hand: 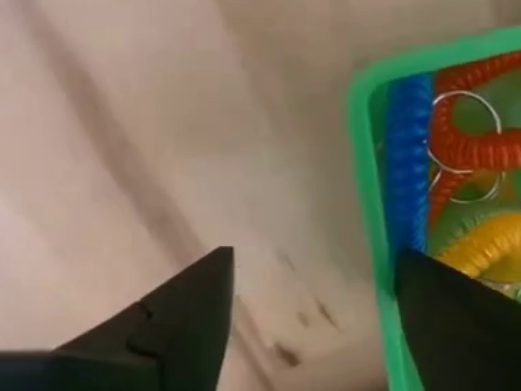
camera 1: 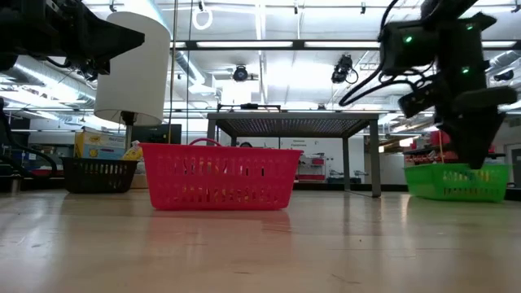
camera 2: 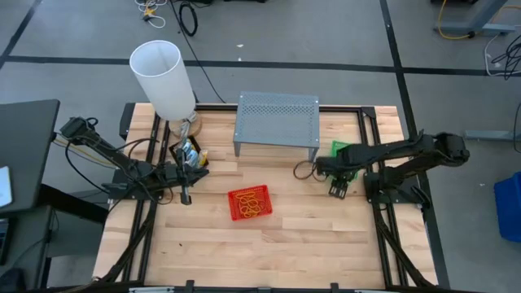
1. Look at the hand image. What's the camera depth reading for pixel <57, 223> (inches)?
6
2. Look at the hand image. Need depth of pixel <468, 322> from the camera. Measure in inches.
3
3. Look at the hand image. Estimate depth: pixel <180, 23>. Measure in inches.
5
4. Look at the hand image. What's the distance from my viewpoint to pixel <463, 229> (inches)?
5
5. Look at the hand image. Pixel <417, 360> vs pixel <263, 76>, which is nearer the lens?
pixel <417, 360>
